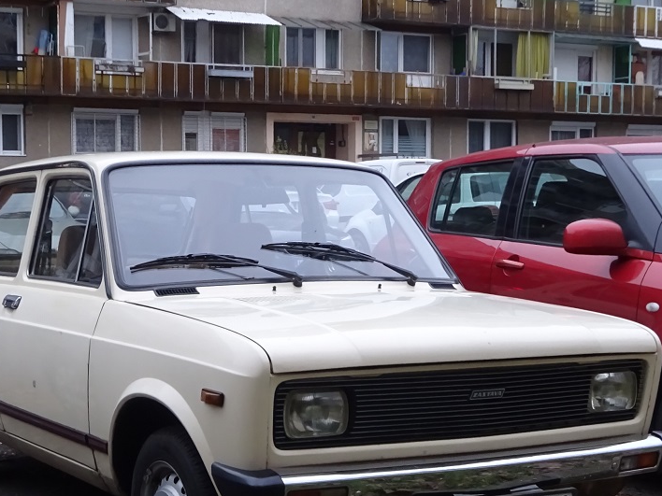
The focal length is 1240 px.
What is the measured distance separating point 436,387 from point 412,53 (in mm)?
41424

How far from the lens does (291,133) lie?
4355cm

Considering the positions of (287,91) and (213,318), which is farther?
(287,91)

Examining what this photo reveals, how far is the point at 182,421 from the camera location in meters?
4.25

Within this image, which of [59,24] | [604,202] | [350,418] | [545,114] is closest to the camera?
[350,418]

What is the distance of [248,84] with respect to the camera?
134 ft

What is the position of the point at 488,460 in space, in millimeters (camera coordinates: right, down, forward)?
(550, 744, 4326)

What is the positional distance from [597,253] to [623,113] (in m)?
42.1

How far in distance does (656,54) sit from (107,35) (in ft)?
72.3

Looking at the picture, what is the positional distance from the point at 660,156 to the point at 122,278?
351 centimetres

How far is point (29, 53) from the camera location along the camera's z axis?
38.7 meters

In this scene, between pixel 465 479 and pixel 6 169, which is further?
pixel 6 169

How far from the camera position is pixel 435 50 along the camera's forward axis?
4540 centimetres

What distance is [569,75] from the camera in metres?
48.0

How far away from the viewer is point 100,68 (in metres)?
38.7

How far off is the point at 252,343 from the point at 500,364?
3.02 ft

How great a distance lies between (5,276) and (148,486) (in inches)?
74.2

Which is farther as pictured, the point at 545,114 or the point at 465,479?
the point at 545,114

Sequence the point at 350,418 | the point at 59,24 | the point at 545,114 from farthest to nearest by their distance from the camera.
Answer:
the point at 545,114 > the point at 59,24 > the point at 350,418

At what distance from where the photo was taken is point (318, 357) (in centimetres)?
401

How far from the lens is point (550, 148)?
7612mm

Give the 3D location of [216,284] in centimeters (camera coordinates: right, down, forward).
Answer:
(-47, 15, 505)

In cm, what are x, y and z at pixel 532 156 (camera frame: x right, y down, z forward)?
(123, -56, 766)
